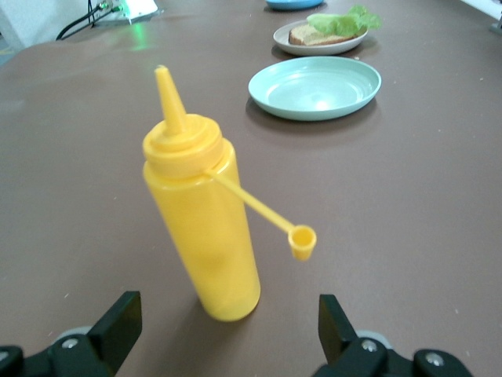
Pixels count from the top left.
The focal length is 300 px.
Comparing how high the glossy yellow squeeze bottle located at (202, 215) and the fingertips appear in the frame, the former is higher.
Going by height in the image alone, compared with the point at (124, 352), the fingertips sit higher.
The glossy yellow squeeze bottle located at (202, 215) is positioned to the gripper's left.
